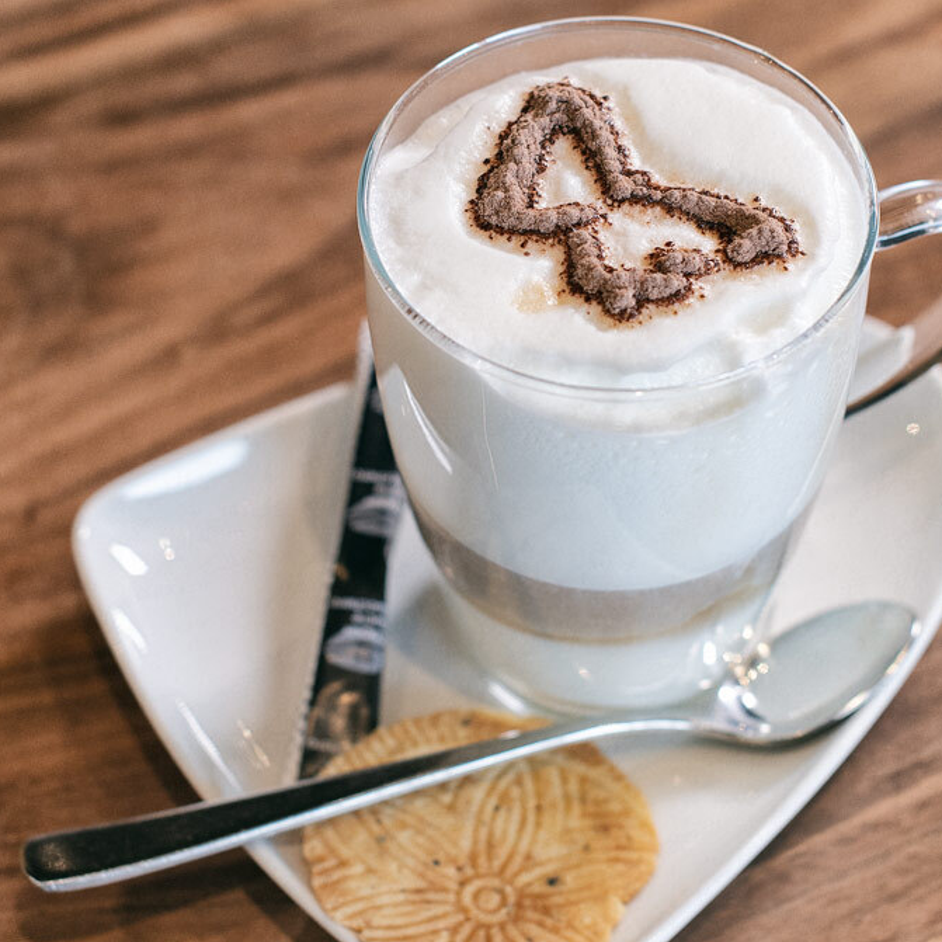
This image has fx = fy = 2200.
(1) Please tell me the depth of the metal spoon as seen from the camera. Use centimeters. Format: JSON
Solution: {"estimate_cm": 39.4}
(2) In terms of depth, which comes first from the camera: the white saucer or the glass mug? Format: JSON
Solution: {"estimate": "glass mug"}
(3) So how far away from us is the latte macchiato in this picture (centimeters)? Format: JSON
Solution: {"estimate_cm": 33.0}
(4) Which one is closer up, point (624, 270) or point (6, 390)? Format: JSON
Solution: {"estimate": "point (624, 270)"}
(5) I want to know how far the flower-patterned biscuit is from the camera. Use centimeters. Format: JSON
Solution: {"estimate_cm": 37.2}
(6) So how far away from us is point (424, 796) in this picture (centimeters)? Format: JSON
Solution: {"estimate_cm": 38.0}
